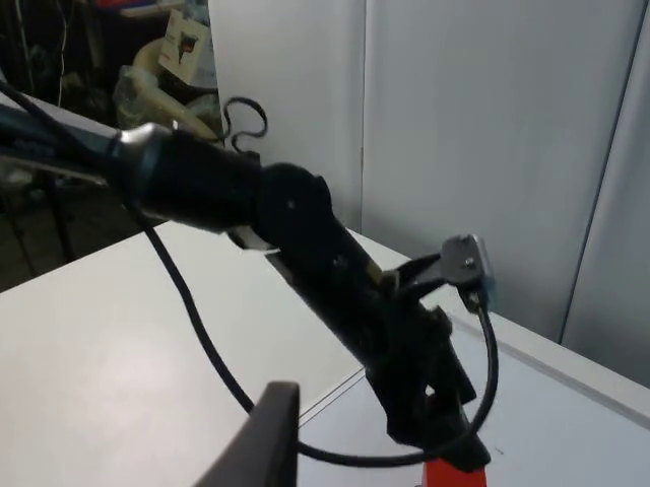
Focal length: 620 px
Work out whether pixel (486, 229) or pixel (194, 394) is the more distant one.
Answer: The farther one is pixel (486, 229).
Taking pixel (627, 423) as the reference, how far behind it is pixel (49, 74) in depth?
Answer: That's about 214.5 cm.
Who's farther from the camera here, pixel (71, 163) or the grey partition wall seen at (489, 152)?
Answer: I'd go with the grey partition wall seen at (489, 152).
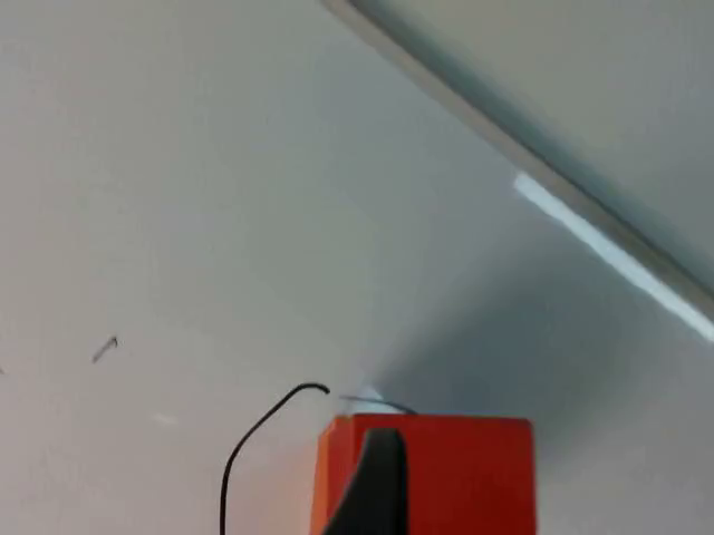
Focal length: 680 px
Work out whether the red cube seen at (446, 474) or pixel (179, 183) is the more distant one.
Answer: The farther one is pixel (179, 183).
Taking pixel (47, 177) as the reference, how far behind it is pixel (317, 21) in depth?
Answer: That's about 4.7 cm.
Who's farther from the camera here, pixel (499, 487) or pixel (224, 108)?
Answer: I'd go with pixel (224, 108).
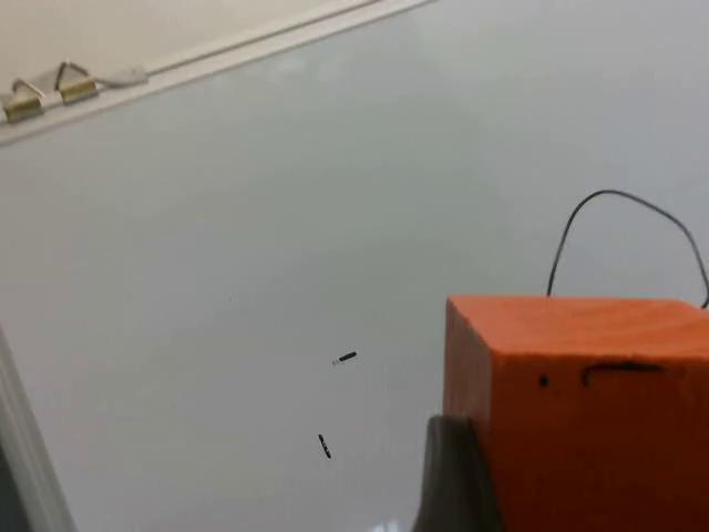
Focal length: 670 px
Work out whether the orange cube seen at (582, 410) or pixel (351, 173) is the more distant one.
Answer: The farther one is pixel (351, 173).
